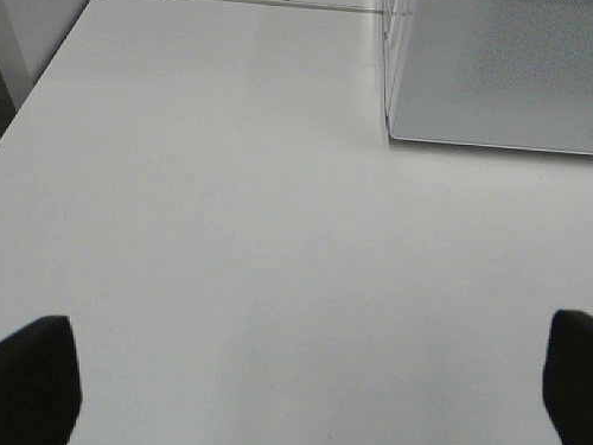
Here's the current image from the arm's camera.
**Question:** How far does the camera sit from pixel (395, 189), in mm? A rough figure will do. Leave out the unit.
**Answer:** 506

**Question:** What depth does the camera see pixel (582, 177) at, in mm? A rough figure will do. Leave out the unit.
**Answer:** 516

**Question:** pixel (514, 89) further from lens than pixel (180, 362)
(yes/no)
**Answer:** yes

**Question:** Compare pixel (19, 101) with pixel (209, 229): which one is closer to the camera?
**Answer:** pixel (209, 229)

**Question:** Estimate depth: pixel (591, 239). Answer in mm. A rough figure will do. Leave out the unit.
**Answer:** 471

